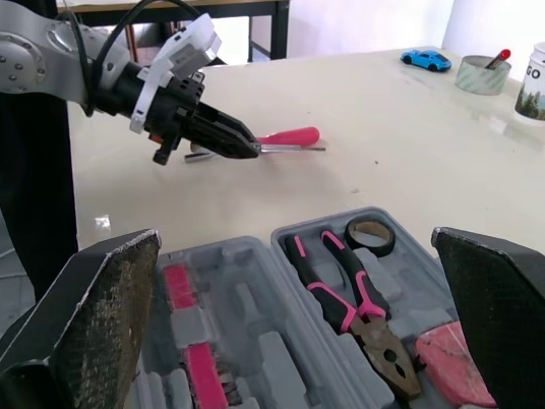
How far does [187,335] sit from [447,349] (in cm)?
17.8

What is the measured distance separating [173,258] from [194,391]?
0.368 ft

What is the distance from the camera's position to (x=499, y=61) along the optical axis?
2.090 ft

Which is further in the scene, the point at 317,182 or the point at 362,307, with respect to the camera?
the point at 317,182

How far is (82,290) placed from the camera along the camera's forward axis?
62 mm

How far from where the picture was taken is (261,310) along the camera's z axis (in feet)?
0.95

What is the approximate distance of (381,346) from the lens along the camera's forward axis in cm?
26.7

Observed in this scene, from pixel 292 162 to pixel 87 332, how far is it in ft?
1.42

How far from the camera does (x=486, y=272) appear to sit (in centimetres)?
8.0

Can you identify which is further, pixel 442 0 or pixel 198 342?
pixel 442 0

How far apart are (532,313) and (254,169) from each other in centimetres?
41.1

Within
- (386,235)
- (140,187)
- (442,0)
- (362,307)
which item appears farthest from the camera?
(442,0)

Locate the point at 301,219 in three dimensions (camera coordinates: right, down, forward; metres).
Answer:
(0.028, 0.015, 0.395)

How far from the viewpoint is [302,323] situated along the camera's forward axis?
0.900ft

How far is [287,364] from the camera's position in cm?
25.3

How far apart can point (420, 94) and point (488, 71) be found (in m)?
0.11

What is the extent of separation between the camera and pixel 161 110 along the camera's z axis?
0.34m

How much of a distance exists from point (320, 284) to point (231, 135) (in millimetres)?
168

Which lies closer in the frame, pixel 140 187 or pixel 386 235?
pixel 386 235

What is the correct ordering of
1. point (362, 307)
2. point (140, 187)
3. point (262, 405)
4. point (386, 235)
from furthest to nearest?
point (140, 187)
point (386, 235)
point (362, 307)
point (262, 405)

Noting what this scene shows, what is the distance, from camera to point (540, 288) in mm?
66

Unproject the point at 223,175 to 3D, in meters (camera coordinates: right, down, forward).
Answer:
(-0.058, -0.033, 0.454)

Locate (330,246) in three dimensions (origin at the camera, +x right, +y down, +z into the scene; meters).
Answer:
(0.050, 0.037, 0.340)
